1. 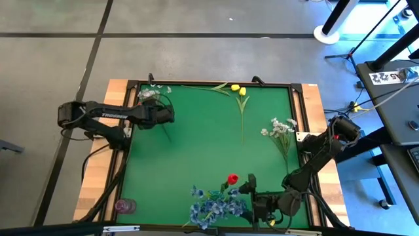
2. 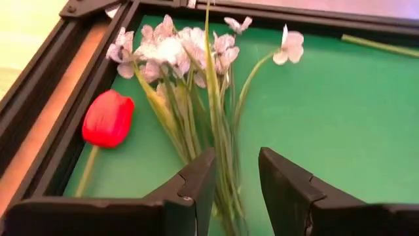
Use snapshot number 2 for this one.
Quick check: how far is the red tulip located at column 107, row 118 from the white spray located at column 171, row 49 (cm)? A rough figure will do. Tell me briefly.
I'd say 9 cm.

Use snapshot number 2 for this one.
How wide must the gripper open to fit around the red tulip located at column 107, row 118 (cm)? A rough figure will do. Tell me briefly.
Around 4 cm, I'd say.

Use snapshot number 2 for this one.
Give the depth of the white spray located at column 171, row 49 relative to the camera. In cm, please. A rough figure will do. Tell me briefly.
It's 21 cm away.

